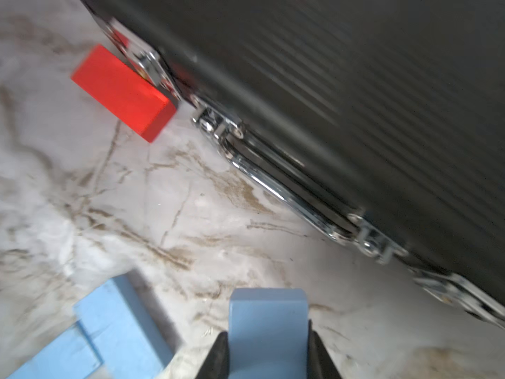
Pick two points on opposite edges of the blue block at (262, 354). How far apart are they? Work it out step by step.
Actual size ~ 2.7 cm
Opposite edges: (229, 354), (306, 355)
Size in the image = sqrt((306 - 229)**2 + (355 - 354)**2) = 77 px
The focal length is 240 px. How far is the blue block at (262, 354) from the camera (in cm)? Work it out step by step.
Distance = focal length * actual size / size in the image = 240 * 2.7 / 77 = 8.4 cm
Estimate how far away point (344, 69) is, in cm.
10.6
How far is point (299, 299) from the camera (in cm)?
8.4
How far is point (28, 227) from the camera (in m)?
0.158
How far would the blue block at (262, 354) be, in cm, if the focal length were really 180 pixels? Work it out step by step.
Distance = focal length * actual size / size in the image = 180 * 2.7 / 77 = 6.3 cm
